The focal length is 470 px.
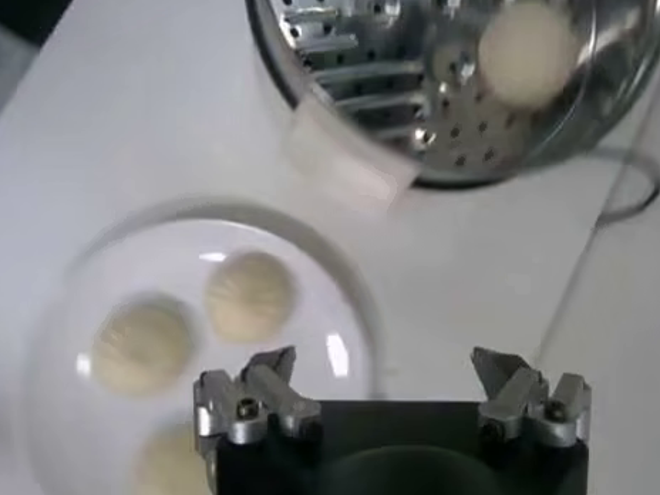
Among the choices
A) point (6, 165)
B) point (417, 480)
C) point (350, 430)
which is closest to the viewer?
point (417, 480)

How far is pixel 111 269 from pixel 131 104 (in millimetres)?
148

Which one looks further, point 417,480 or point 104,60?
point 104,60

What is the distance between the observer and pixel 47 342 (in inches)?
15.99

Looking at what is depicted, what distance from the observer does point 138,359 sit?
409mm

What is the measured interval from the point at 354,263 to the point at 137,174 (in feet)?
0.69

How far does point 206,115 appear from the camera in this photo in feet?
1.43

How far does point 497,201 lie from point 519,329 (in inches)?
5.13

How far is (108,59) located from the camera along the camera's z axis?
0.43 meters

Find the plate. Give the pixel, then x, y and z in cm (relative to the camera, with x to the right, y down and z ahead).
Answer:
(189, 245), at (-12.2, -0.2, 42.0)

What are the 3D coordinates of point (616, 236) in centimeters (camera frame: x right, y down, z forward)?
(30.4, -1.1, 47.1)

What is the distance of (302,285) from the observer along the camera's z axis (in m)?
0.42

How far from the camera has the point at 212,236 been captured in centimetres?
42.3

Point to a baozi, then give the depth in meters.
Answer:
(249, 296), 0.419 meters

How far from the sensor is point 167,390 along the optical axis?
410mm

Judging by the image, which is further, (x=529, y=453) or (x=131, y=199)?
(x=131, y=199)

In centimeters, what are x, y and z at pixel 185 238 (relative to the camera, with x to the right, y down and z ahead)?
(-12.6, -0.8, 42.0)

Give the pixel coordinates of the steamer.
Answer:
(373,54)

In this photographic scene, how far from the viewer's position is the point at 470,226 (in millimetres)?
455

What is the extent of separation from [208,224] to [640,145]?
456mm
